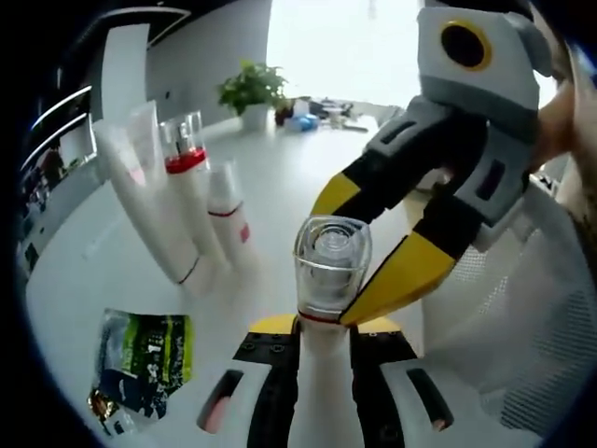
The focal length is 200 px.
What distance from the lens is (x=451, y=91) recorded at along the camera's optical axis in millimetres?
70

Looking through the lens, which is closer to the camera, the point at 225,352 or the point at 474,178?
the point at 474,178

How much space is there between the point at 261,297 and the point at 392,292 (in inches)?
5.88

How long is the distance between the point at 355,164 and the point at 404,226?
0.211 metres

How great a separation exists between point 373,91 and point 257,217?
84.98 inches

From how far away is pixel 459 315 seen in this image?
6.26 inches

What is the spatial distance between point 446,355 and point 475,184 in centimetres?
16.2

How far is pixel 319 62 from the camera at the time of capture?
158.0 cm

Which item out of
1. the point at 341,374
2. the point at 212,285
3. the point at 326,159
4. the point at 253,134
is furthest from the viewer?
the point at 253,134

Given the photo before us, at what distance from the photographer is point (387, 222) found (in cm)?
28.1

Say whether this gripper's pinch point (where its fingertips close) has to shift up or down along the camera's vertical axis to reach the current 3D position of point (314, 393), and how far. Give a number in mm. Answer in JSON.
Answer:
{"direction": "down", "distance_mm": 75}

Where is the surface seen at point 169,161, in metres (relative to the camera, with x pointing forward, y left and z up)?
(0.128, 0.129, 0.060)

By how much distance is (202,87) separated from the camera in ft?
5.807

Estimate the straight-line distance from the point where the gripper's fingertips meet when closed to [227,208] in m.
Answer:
0.100

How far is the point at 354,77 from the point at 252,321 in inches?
90.92

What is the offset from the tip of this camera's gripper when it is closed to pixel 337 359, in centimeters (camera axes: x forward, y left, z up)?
(1.3, -1.9, -5.6)

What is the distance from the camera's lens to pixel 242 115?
0.738m

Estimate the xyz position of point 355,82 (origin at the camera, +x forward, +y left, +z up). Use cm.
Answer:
(167.2, -41.0, 158.3)

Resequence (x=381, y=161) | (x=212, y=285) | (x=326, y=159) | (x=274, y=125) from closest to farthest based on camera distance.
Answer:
(x=381, y=161) < (x=212, y=285) < (x=326, y=159) < (x=274, y=125)

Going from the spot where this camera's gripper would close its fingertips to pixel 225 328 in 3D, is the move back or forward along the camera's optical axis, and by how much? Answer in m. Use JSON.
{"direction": "forward", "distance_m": 0.028}

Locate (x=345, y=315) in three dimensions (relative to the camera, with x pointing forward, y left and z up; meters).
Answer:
(0.074, -0.011, -0.034)

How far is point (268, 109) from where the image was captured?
0.786 metres

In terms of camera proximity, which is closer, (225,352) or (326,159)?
(225,352)

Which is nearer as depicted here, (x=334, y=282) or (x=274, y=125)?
(x=334, y=282)

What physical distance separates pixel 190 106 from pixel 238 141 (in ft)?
7.759

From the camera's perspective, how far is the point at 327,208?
94mm

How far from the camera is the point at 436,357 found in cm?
13.0
